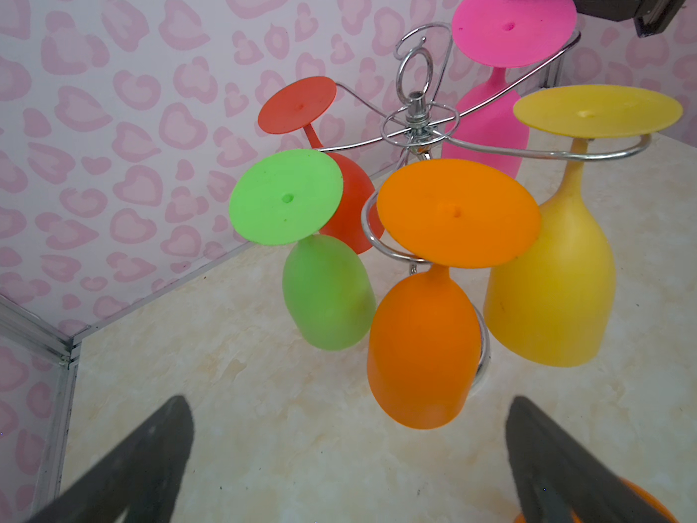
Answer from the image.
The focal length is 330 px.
Q: What gripper opening do I need for the disc at x=286, y=195?
A: about 7 centimeters
Q: How far away does the disc at x=286, y=195 sit from the point where this was shot?
A: about 22 centimeters
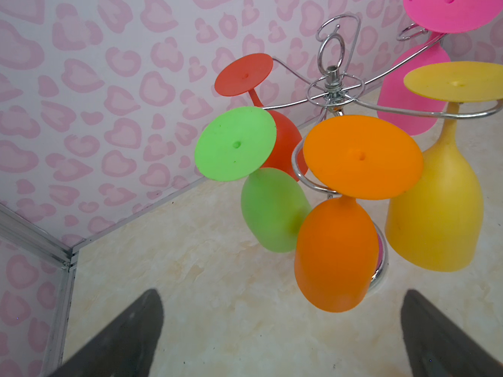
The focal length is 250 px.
Q: How far away does the disc at x=236, y=141 sit from the point where this was shot?
A: about 22 centimeters
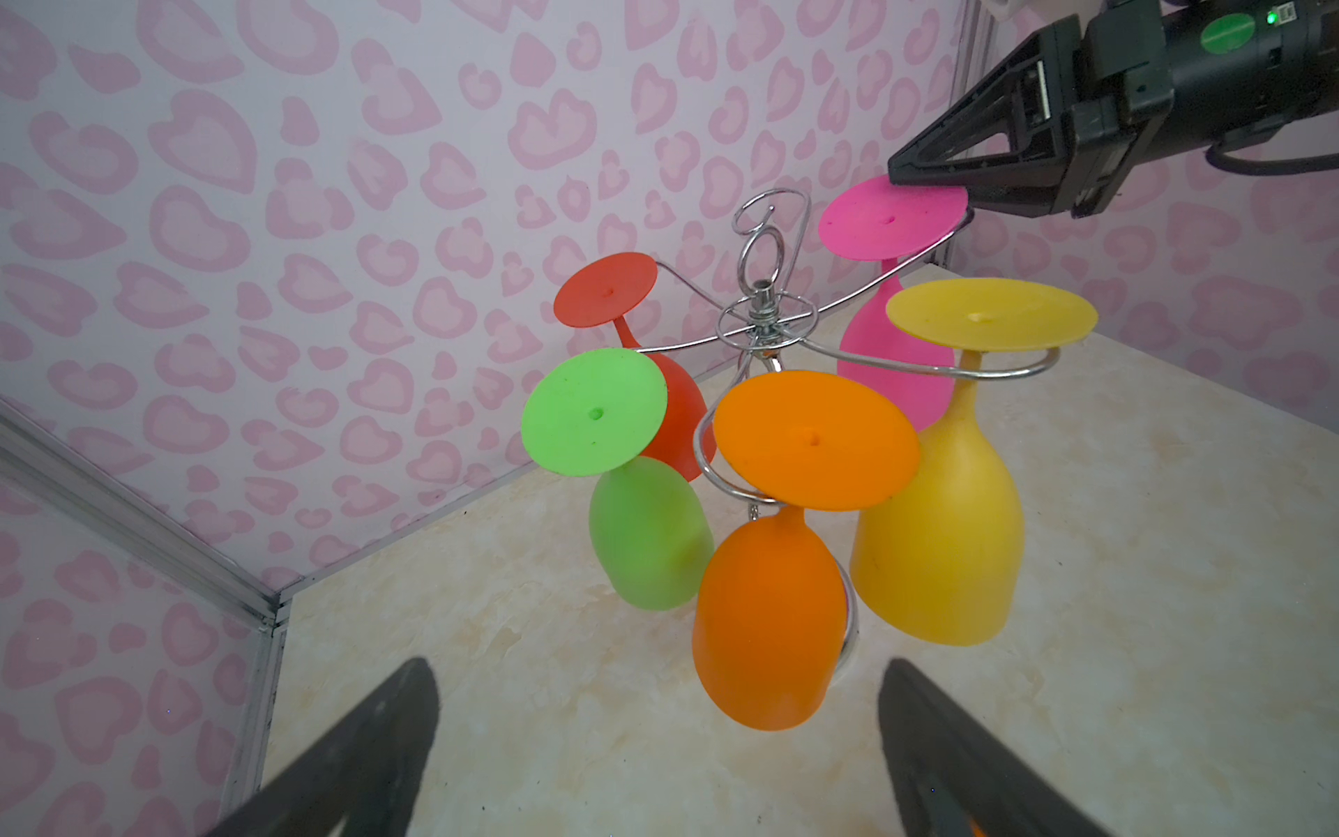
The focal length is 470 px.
Q: How far away does the disc at x=593, y=416 sit from the point where this was shot?
A: about 24 centimeters
